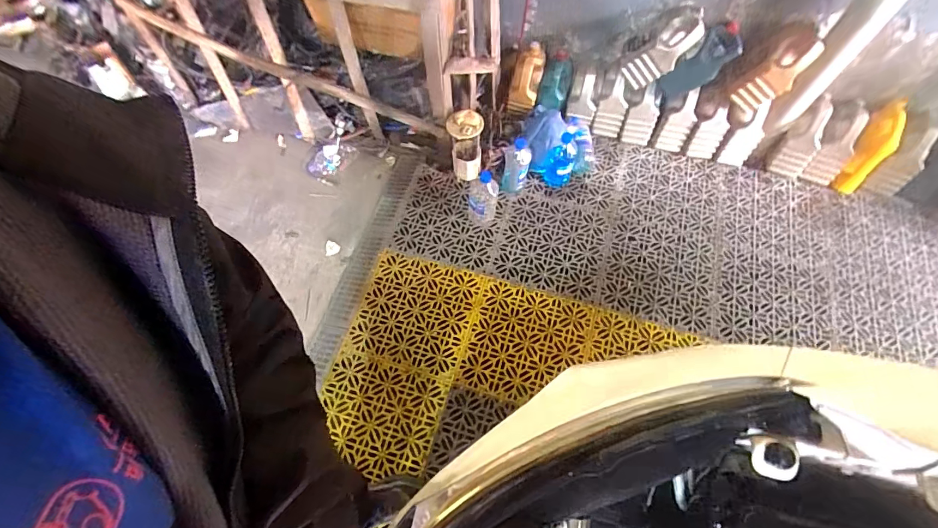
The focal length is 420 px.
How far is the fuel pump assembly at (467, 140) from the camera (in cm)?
159.8
